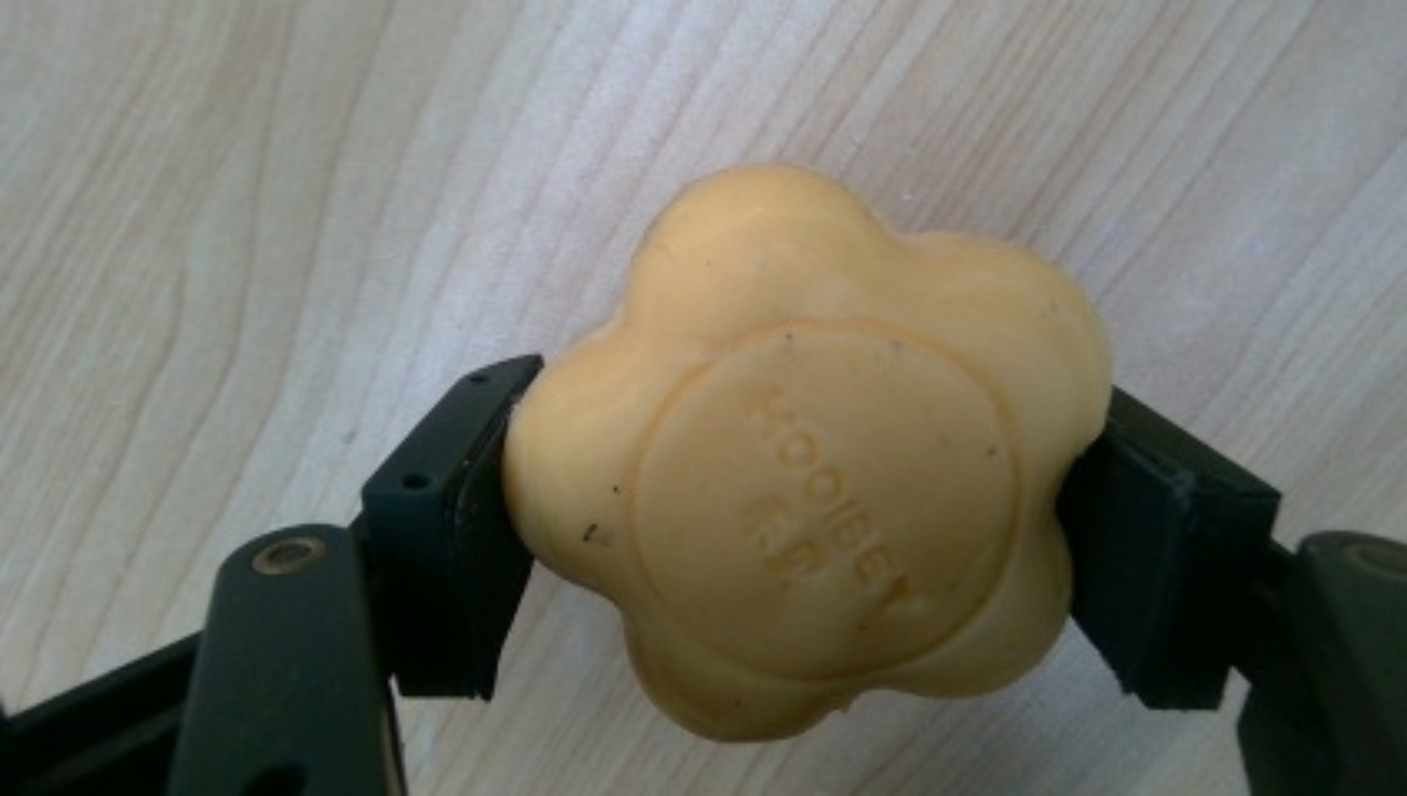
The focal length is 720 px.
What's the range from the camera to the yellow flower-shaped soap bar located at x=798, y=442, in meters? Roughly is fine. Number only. 0.06
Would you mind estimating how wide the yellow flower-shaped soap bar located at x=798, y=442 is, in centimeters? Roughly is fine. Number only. 6
